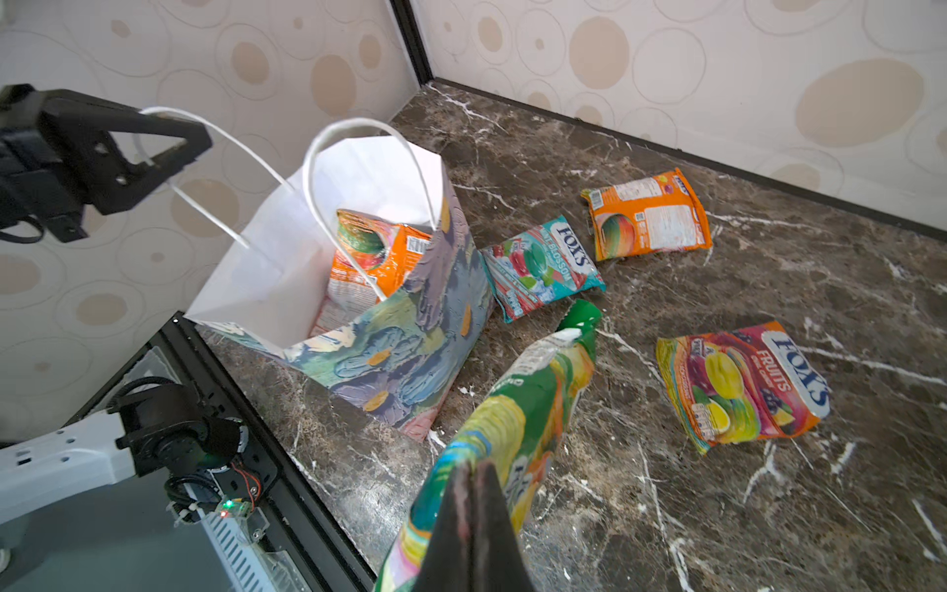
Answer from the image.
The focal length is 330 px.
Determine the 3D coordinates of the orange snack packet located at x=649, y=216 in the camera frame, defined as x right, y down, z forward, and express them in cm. (25.2, -10.2, 47.3)
